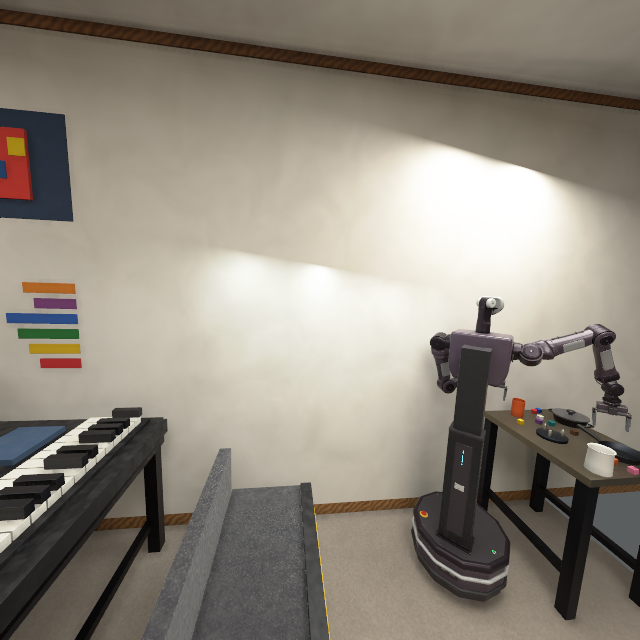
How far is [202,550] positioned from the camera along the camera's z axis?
37.63 inches

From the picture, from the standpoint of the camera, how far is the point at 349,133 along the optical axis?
1.627m

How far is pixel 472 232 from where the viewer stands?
1.804 m

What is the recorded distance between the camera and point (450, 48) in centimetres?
147.7

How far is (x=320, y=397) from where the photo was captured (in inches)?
72.01

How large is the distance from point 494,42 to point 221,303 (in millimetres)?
2107

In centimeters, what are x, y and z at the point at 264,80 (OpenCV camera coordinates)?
(-32.1, -138.5, 153.4)

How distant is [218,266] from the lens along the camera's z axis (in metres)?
1.638

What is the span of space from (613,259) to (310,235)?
2.250 metres

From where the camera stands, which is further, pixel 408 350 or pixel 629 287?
pixel 629 287

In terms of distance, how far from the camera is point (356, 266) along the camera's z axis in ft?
5.709

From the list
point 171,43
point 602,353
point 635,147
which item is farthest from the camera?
point 635,147

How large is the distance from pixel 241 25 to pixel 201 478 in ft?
8.786

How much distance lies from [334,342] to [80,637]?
5.626 ft

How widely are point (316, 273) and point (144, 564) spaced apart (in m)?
2.022

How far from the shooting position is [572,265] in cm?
192.8

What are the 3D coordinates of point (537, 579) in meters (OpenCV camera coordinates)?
(1.277, 1.523, 1.557)

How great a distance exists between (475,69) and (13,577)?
2993mm

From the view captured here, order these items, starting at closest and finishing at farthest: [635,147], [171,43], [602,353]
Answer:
[602,353] < [171,43] < [635,147]

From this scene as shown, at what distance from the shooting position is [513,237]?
1.845 m

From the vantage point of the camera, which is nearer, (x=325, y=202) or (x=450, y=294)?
(x=325, y=202)

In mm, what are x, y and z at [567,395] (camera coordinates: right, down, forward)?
(1932, 589, 2071)

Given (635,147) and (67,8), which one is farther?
(635,147)
